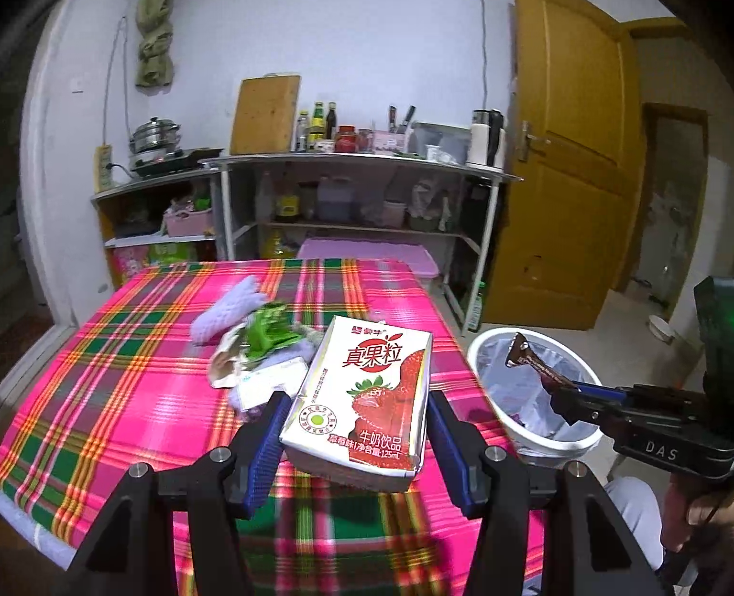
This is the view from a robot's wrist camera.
green wrapper visible? Write 1 for yes and 0 for no. -> 1
Give a pixel on the yellow door, and its distance along the optical axis in metres. -> (568, 153), 0.975 metres
What distance separates point (281, 196) from the camera? (in metres) Digits only. -> 1.259
Where in the image can you see the pink plaid table? -> (124, 392)
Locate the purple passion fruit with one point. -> purple passion fruit not visible
